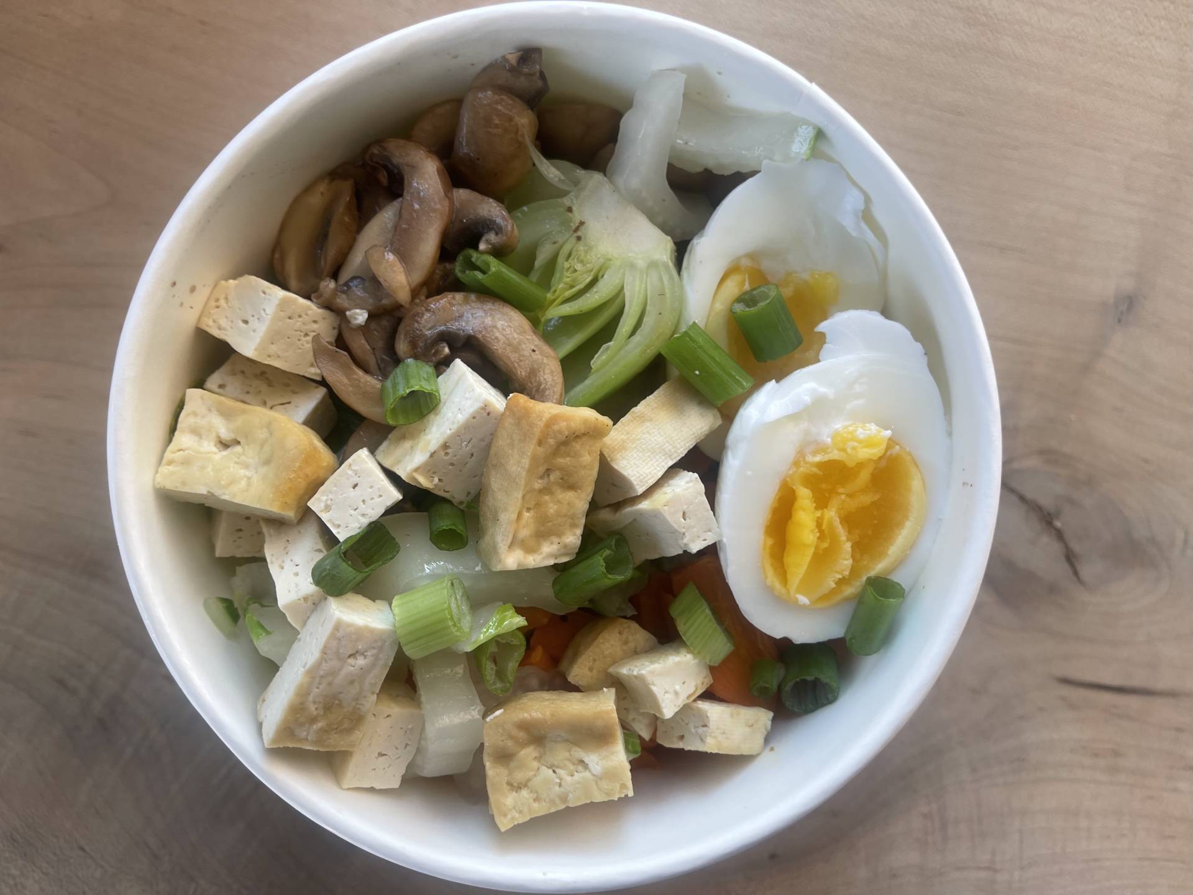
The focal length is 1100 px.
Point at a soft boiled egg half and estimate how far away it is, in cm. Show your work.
Pixel: (833, 480)
Opposite edges: (771, 635), (895, 322)
Size in pixels = √((895 - 771)² + (635 - 322)²) = 337 px
Physical size ≈ 5.6 cm
Depth = focal length × physical size / size in pixels = 1100 × 5.6 / 337 = 18.3 cm
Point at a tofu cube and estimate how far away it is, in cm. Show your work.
Pixel: (242, 458)
Opposite edges: (171, 444), (328, 475)
Size in pixels = √((328 - 171)² + (475 - 444)²) = 160 px
Physical size ≈ 2.5 cm
Depth = focal length × physical size / size in pixels = 1100 × 2.5 / 160 = 17.2 cm
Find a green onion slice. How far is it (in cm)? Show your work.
Pixel: (499, 281)
Opposite edges: (456, 258), (545, 303)
Size in pixels = √((545 - 456)² + (303 - 258)²) = 100 px
Physical size ≈ 1.7 cm
Depth = focal length × physical size / size in pixels = 1100 × 1.7 / 100 = 18.7 cm
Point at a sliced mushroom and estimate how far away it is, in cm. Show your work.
Pixel: (484, 335)
Opposite edges: (408, 313), (562, 371)
Size in pixels = √((562 - 408)² + (371 - 313)²) = 165 px
Physical size ≈ 2.7 cm
Depth = focal length × physical size / size in pixels = 1100 × 2.7 / 165 = 18.0 cm
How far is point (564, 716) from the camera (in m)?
0.18
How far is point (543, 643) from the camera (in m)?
0.19
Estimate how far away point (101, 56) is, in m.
0.20
